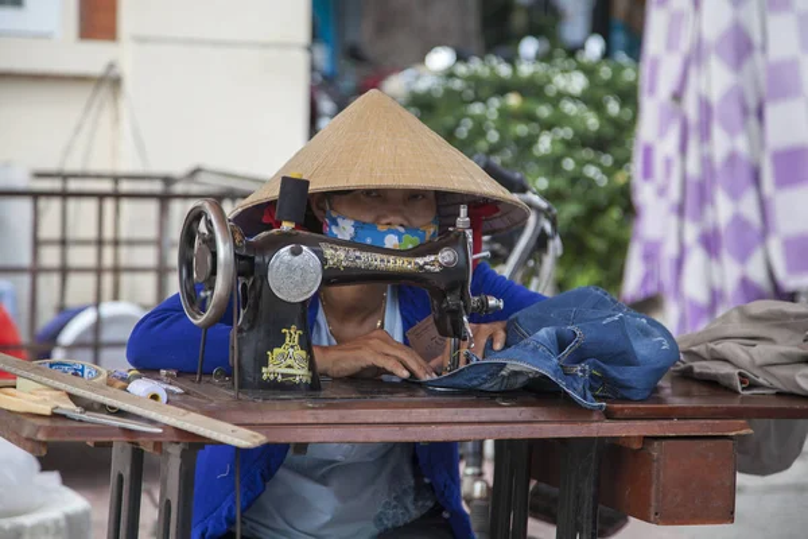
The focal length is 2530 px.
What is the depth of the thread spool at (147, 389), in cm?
423.4
